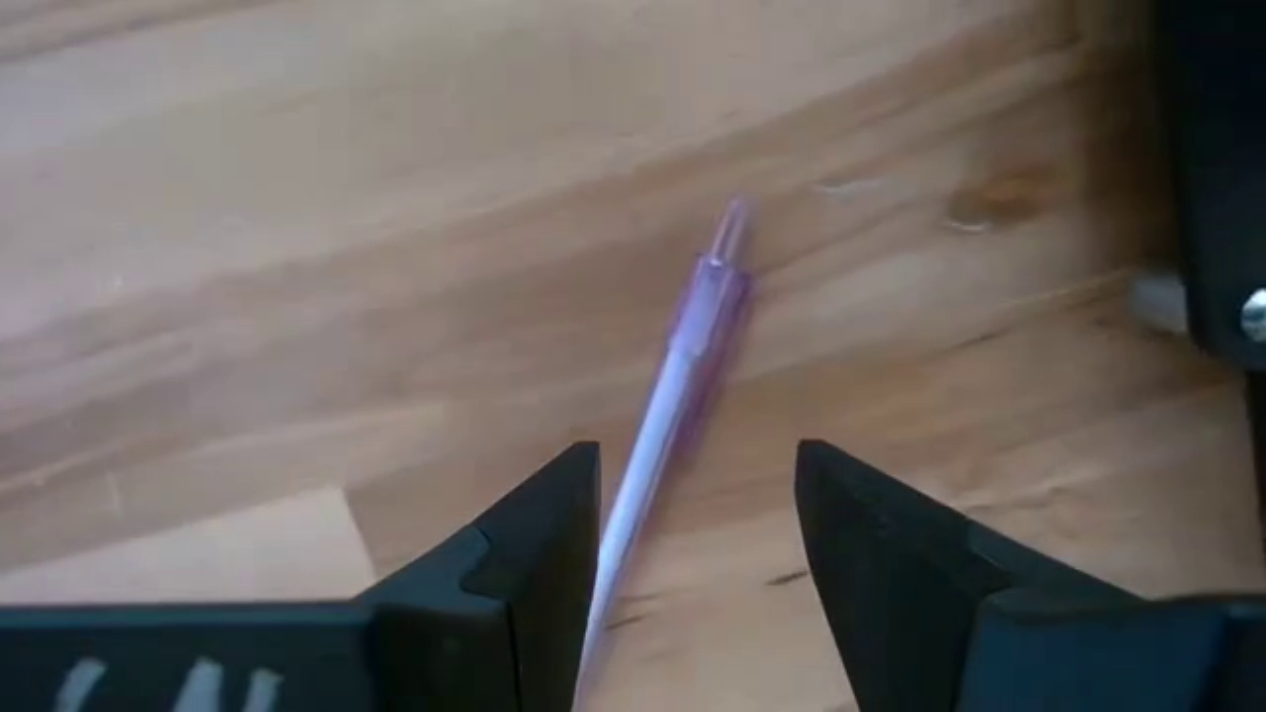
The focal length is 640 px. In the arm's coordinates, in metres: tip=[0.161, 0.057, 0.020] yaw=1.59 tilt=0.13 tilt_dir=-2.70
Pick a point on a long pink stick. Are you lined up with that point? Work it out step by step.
Long pink stick: at (673, 398)
Spot straight below the gripper: (702, 401)
Offset right in the picture ~ -0.007 m
Offset up in the picture ~ 0.000 m
Picture right, in the arm's axes = (cos(yaw), sin(yaw)) = (cos(1.59), sin(1.59)) = (-0.019, 1.000)
Picture up, in the arm's axes = (-sin(yaw), cos(yaw)) = (-1.000, -0.019)
Move = offset right * picture right + offset up * picture up = -0.007 * (-0.019, 1.000) + 0.000 * (-1.000, -0.019) = (0.000, -0.007) m
Target = tip + move = (0.161, 0.057) + (0.000, -0.007) = (0.161, 0.050) m
Distance to move = sqrt(0.000**2 + (-0.007)**2) = 0.007 m
Lined up (within 0.02 m)? 0.007 < 0.02, so yes
